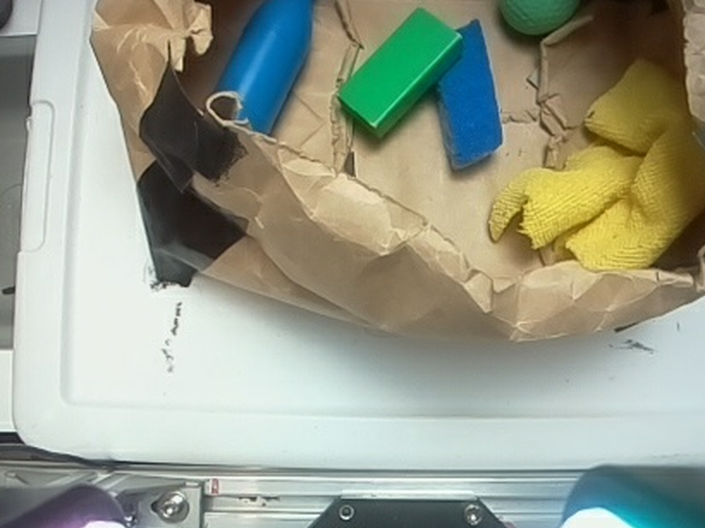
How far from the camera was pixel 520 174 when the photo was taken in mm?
307

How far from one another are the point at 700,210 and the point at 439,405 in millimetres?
153

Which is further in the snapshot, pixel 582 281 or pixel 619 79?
pixel 619 79

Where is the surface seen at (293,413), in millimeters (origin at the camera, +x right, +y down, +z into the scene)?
(-30, 76, 285)

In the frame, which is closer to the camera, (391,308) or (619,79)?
(391,308)

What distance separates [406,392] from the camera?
0.288 meters

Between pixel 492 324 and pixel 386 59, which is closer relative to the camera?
pixel 492 324

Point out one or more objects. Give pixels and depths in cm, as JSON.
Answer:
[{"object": "green block", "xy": [399, 69], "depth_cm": 29.6}]

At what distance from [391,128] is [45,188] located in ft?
0.627

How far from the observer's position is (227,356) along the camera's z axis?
29.0 cm

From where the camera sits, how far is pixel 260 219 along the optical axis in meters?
0.212

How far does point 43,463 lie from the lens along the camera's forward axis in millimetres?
291

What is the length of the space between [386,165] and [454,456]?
6.17 inches

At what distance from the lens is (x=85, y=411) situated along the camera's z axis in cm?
28.3

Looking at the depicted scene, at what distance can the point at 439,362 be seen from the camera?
0.954ft

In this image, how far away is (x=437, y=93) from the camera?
0.310 meters

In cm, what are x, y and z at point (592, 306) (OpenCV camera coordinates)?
(8.3, 1.5, 19.7)

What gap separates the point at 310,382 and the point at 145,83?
0.159 m
